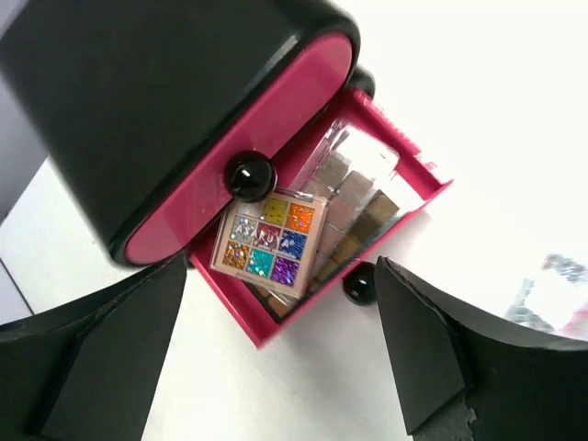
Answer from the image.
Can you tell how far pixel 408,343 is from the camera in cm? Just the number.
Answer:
10.9
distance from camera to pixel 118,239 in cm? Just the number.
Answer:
19.6
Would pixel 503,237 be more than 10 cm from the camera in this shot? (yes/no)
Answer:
yes
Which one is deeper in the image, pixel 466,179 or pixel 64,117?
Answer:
pixel 466,179
